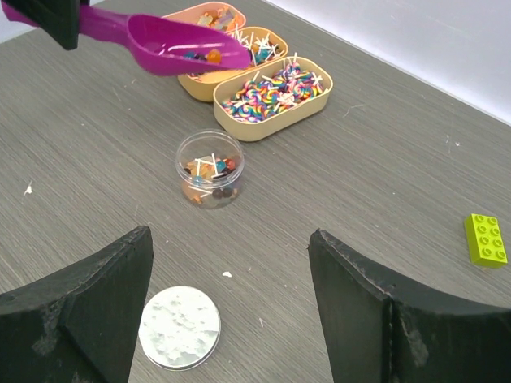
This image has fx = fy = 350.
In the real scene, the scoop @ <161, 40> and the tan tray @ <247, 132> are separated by 18.8 cm, point to point.
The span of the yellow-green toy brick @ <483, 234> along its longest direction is 6.6 cm.
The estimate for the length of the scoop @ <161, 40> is 15.9 cm.
